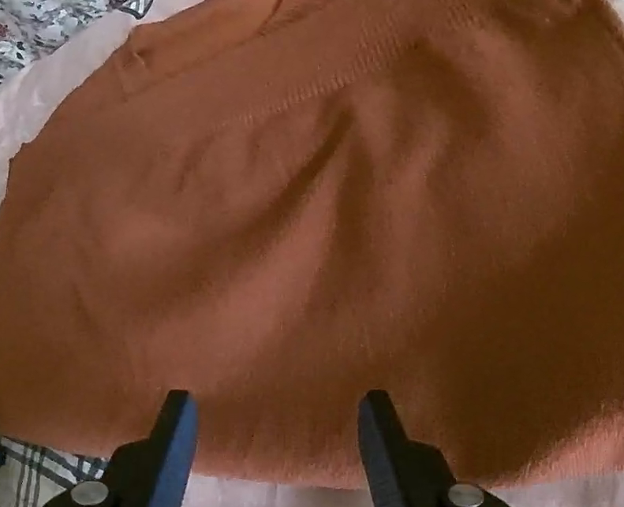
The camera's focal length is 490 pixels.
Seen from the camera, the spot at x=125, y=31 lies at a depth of 15 inches.
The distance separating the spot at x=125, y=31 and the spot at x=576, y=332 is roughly 17 inches.
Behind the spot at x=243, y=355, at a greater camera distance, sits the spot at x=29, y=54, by 12 inches.
